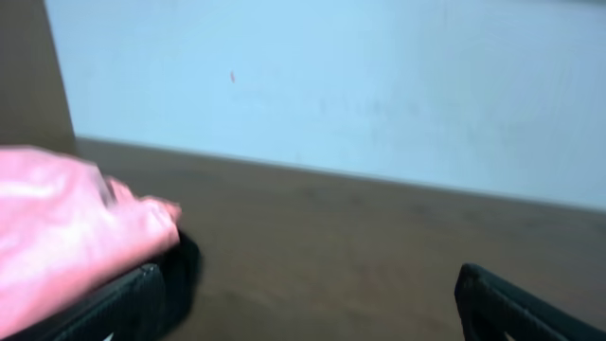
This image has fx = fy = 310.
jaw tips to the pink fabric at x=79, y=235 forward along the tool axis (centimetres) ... 10.6
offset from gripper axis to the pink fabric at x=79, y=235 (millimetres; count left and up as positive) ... 163, -66
